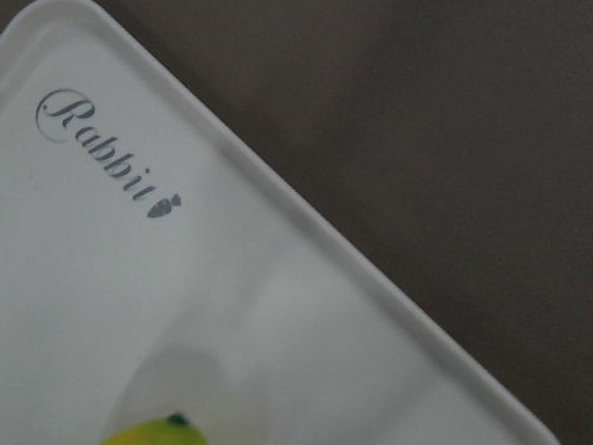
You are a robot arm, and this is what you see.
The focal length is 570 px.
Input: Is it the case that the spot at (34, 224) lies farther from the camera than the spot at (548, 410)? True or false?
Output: True
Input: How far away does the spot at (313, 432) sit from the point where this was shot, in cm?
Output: 22.6
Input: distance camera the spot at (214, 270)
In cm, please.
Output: 23.9
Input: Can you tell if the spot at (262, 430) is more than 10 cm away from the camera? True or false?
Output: True
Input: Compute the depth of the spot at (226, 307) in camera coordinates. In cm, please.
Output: 23.7
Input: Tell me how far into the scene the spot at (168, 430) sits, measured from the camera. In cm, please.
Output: 21.6
